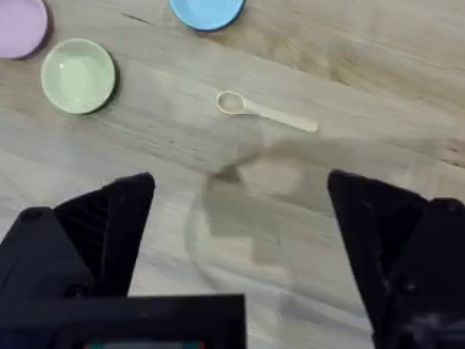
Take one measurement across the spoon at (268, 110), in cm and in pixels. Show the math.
True size ≈ 11.0 cm
Edges: (215, 99), (317, 121)
Apparent size = √((317 − 215)² + (121 − 99)²) = 104 px
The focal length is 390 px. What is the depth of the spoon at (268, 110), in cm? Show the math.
Depth = focal length × true size ÷ apparent size = 390 × 11.0 ÷ 104 = 41.2 cm
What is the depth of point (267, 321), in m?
0.41
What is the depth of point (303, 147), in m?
0.41
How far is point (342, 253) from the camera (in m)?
0.41
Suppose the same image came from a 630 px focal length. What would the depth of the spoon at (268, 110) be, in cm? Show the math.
Depth = focal length × true size ÷ apparent size = 630 × 11.0 ÷ 104 = 66.6 cm
